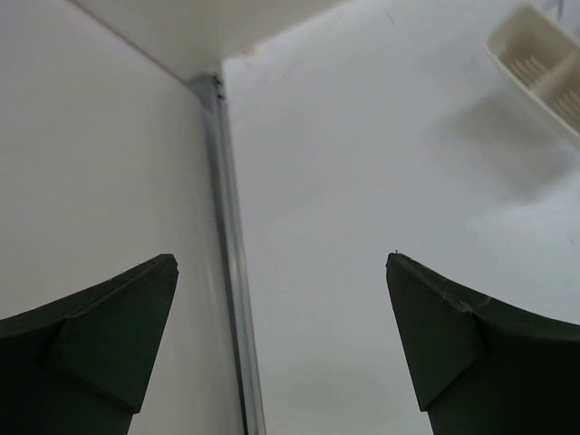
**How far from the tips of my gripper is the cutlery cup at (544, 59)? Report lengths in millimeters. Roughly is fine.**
318 mm from the fingertips.

